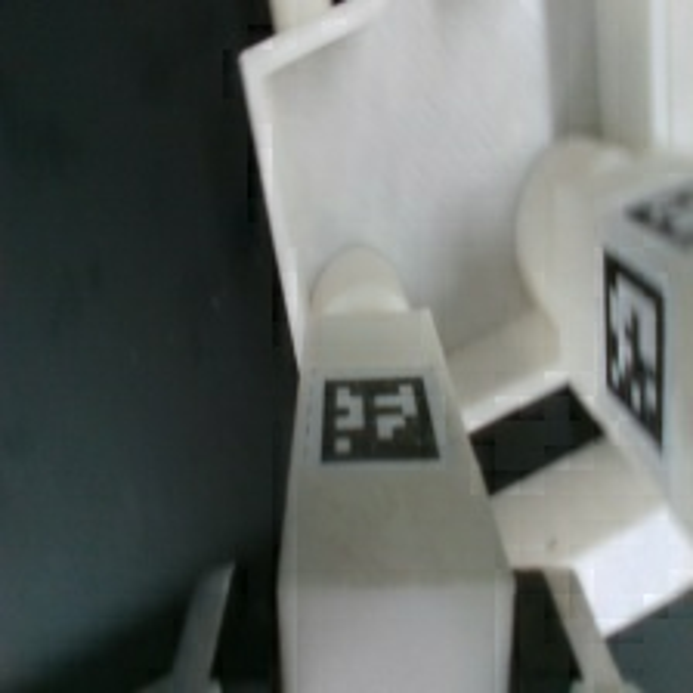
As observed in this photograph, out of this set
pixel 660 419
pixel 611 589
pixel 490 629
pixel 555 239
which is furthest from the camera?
pixel 611 589

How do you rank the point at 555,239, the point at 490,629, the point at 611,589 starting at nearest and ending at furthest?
1. the point at 490,629
2. the point at 555,239
3. the point at 611,589

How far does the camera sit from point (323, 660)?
6.5cm

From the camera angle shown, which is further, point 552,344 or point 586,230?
point 552,344

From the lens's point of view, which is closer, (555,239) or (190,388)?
(555,239)

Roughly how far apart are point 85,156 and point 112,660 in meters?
0.098

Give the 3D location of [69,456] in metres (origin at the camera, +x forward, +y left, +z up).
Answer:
(0.157, 0.090, -0.021)

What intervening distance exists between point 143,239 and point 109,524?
0.186ft

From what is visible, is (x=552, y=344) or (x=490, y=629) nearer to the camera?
(x=490, y=629)

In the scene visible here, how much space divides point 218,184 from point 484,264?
0.272 ft

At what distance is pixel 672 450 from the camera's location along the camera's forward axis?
9.1 centimetres

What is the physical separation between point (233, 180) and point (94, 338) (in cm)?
5.2

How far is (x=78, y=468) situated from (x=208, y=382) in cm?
4.5

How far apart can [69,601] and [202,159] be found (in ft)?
0.321

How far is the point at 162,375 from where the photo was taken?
155 millimetres

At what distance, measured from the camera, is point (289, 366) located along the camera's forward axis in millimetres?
158

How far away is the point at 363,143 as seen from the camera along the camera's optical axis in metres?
0.145

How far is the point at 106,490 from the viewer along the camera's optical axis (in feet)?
0.526

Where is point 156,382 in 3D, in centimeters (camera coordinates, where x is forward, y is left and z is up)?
(15.5, 6.2, -0.7)

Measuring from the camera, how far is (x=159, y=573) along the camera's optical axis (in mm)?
167

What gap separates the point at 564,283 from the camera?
126mm

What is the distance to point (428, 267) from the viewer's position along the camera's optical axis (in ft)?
0.502

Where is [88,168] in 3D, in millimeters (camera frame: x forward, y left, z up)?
(142, 76, 28)
